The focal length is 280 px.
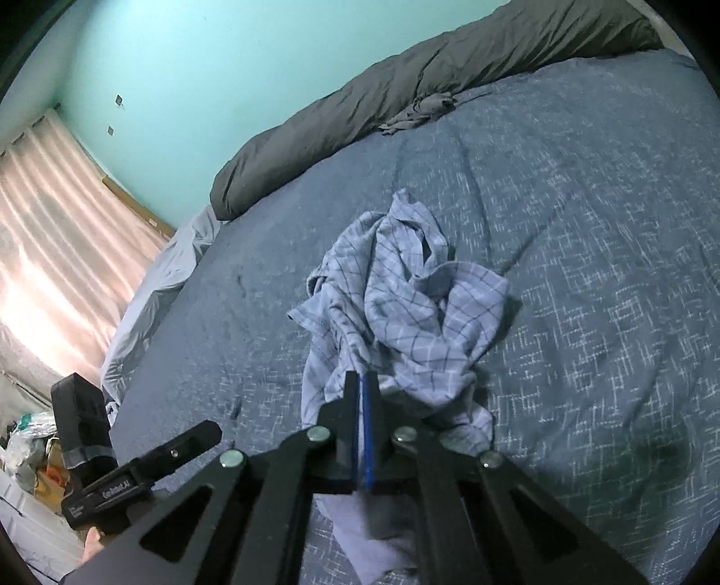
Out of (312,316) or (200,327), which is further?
(200,327)

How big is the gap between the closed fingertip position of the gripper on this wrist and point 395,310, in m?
0.07

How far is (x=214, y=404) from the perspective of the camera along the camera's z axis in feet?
1.03

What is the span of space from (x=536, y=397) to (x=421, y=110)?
620mm

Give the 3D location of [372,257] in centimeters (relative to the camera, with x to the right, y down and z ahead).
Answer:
(1.1, -4.8, 24.7)

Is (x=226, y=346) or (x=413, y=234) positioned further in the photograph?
(x=226, y=346)

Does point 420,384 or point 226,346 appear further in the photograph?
point 226,346

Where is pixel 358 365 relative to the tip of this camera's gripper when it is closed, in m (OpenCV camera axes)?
(-0.002, -0.003, 0.038)

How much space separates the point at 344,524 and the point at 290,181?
0.94m

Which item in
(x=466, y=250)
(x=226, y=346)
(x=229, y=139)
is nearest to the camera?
(x=466, y=250)

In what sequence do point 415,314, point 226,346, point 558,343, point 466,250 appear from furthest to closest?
point 226,346
point 466,250
point 415,314
point 558,343

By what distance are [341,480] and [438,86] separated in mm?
777

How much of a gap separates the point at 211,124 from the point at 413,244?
4.498ft

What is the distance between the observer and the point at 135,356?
783 millimetres

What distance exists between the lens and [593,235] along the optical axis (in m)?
0.14

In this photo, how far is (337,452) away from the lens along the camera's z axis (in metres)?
0.08

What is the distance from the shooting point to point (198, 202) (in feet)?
4.57

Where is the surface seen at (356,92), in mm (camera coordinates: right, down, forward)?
(-10, -632, 624)

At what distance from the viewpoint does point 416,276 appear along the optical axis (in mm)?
186

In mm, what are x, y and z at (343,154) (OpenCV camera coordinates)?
(-44, -421, 667)

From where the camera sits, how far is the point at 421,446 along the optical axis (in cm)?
7.6

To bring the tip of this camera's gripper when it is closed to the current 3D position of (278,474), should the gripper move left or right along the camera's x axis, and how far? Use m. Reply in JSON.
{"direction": "left", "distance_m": 0.023}

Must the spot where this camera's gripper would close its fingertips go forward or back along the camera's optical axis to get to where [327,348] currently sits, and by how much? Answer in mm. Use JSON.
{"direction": "forward", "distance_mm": 71}

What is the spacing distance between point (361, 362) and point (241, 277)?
1.457ft

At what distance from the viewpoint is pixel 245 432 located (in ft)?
0.83

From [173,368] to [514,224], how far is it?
637 mm

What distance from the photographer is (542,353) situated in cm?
13.5
